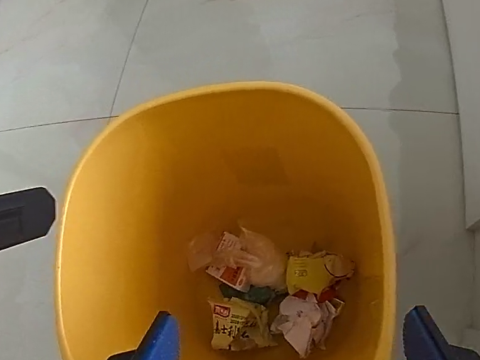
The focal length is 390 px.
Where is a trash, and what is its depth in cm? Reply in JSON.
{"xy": [238, 322], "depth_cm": 36.3}
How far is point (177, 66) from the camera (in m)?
0.695
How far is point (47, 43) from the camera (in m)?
0.793
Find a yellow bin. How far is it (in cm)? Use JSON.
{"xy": [272, 158], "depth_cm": 31.2}
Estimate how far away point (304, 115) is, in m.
0.233
